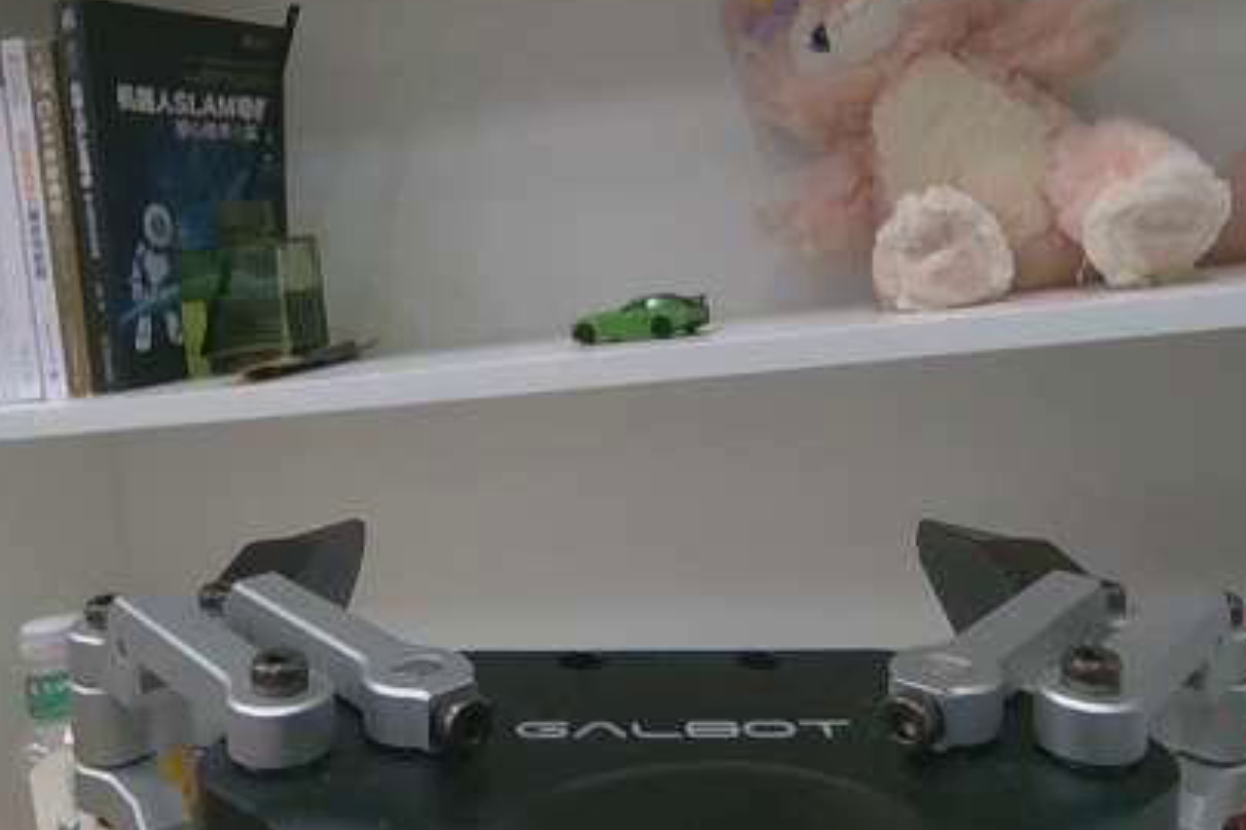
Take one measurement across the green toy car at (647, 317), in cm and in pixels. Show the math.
Real size ≈ 8.0 cm
Edges: (573, 325), (712, 311)
Size in the image = √((712 - 573)² + (325 - 311)²) = 140 px
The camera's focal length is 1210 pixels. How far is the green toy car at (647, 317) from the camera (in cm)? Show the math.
Distance = focal length × real size / size in the image = 1210 × 8.0 / 140 = 69.1 cm
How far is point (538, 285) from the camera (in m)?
0.90
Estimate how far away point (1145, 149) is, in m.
0.61
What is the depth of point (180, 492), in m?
0.99
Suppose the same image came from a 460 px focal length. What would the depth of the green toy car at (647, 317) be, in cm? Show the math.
Distance = focal length × real size / size in the image = 460 × 8.0 / 140 = 26.3 cm
